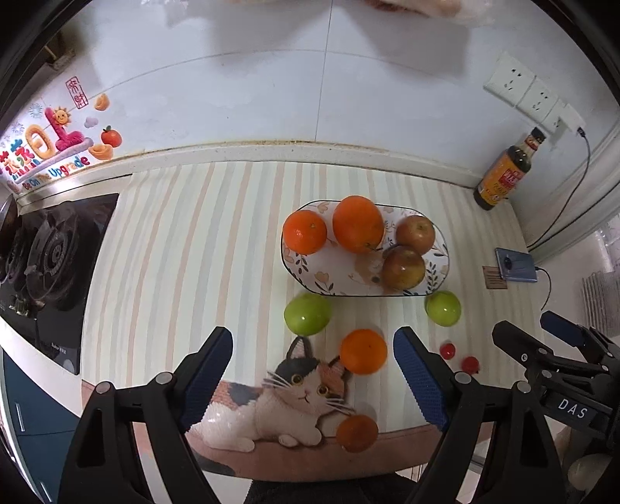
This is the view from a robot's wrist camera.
Point to a floral oval plate, then give the depth in centimeters. Don't guess: give NOT_FOUND if it isn't shown.
Answer:
<310, 272>, 34.7 centimetres
Find a loose round orange and give the pixel. Don't guess: give NOT_FOUND if it isn't shown.
Answer:
<362, 350>
Give a pixel on the bench, and its distance along the optical axis in centimeters. Don't guess: give NOT_FOUND if it isn't shown.
Answer:
<174, 252>, 35.3 centimetres
